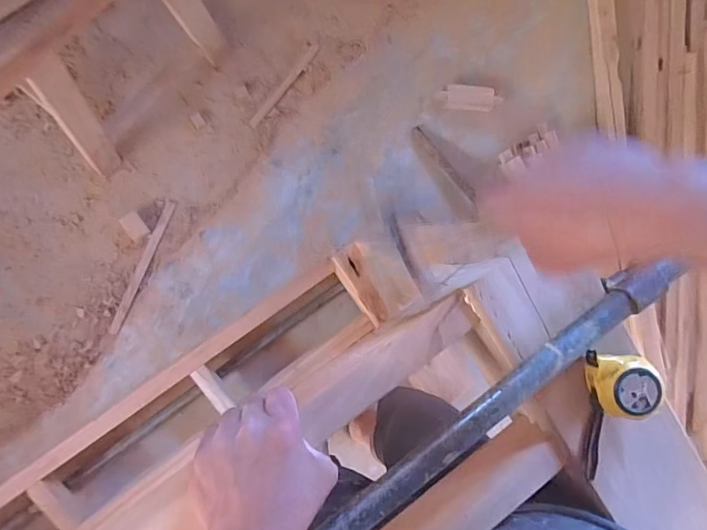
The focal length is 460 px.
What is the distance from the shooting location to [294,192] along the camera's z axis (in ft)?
3.780

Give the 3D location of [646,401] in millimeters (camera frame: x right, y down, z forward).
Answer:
(252, 117, 398)

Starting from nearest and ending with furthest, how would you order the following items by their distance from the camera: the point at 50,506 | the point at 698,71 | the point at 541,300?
the point at 541,300
the point at 50,506
the point at 698,71

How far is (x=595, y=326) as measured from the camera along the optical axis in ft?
1.310

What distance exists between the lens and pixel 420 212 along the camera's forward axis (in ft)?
4.042

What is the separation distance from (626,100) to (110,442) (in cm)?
161.0

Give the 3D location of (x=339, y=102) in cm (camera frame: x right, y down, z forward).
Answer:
(-3.6, -43.1, 122.6)

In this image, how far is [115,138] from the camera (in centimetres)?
111.4

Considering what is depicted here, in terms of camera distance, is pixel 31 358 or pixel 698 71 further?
pixel 698 71

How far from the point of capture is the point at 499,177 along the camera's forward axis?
48.96 inches

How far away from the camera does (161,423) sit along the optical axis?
1.086 meters

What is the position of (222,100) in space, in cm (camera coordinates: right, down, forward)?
(-33.4, -42.0, 118.1)

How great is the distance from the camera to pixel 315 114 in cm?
122.7

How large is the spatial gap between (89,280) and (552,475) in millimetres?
1099

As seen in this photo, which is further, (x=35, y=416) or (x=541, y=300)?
(x=35, y=416)

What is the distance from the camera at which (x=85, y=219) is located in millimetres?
1129

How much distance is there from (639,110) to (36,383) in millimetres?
1743

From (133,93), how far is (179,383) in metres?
0.710

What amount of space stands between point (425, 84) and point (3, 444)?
1.365m

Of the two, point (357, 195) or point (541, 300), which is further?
point (357, 195)

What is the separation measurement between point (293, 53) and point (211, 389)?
2.894ft

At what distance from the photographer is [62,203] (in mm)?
1124

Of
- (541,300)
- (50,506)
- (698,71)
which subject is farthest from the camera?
(698,71)
